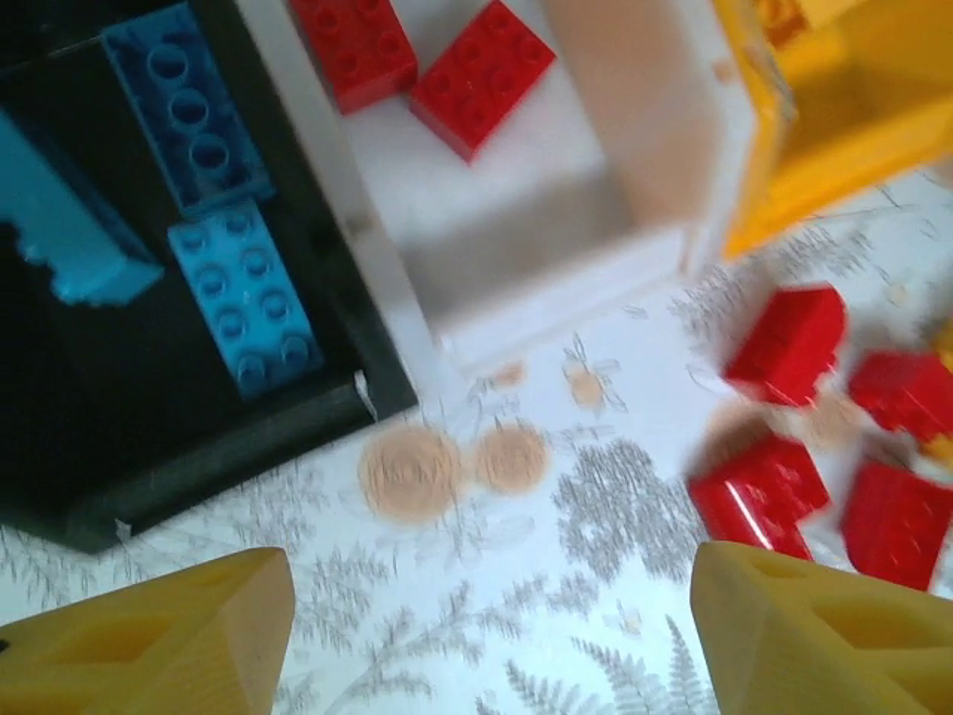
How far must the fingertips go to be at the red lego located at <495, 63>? 0.184 meters
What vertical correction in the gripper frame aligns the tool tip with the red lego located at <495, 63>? up: 0.077 meters
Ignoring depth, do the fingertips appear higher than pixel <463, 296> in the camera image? no
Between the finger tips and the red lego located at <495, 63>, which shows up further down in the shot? the finger tips
